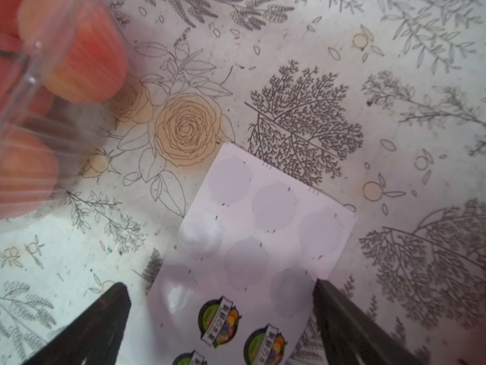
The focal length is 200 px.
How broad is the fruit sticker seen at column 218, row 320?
Best guess: 0.021 m.

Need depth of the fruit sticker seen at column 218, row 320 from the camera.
I'd say 0.103 m.

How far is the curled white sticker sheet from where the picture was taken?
That's 0.104 m.

